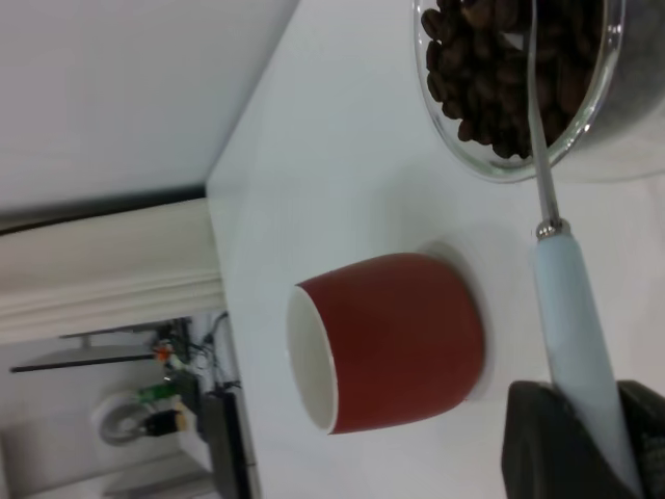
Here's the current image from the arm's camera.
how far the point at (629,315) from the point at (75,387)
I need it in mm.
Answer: About 2817 mm, straight-line.
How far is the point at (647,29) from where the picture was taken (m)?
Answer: Maybe 0.150 m.
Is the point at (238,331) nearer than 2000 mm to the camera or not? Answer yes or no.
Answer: yes
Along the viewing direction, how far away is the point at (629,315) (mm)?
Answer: 247 mm or so.
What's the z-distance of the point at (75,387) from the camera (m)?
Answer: The camera is 2.737 m from the point at (75,387).
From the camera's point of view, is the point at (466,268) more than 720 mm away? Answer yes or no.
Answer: no
